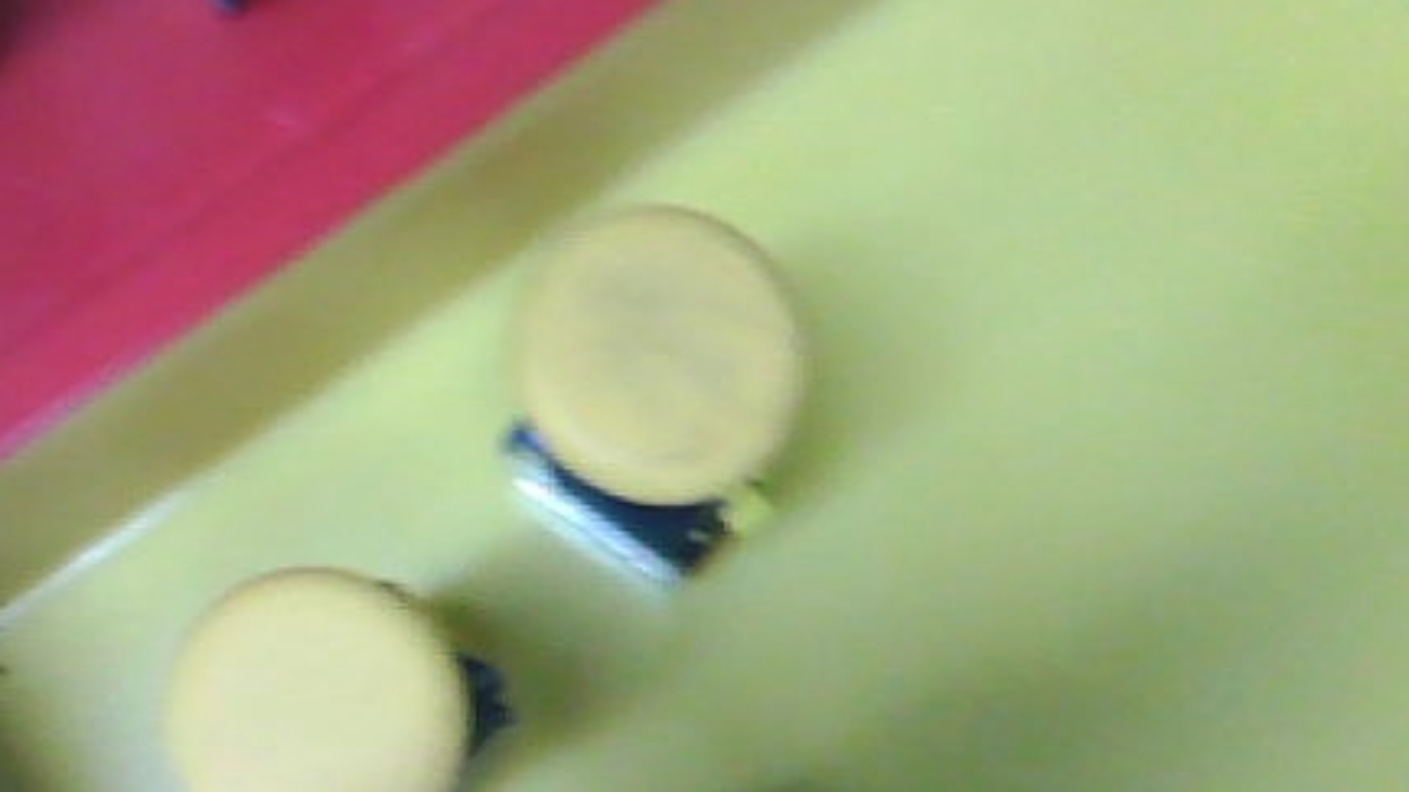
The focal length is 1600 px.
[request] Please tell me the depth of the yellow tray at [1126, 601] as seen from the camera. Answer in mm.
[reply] 271 millimeters, roughly.
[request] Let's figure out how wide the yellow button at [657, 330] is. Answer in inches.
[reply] Best guess: 1.5 inches.
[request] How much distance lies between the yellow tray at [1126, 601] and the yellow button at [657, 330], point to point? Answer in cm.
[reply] About 11.3 centimeters, straight-line.
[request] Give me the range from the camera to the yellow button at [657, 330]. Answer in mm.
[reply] About 206 millimeters.
